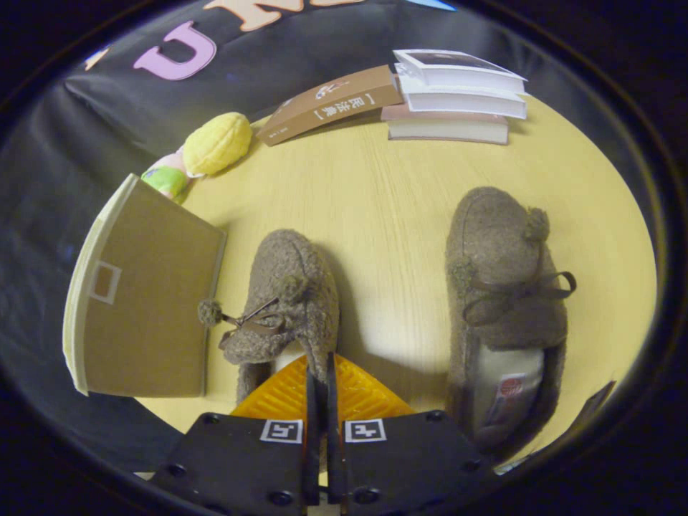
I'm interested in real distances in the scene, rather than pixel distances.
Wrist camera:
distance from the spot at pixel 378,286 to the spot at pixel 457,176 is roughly 167 millimeters
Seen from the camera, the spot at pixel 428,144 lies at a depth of 260 millimeters.
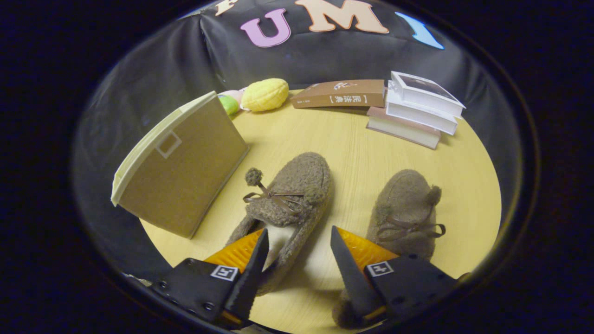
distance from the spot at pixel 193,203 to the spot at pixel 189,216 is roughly 31 millimeters
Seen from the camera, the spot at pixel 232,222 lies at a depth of 235 millimeters.
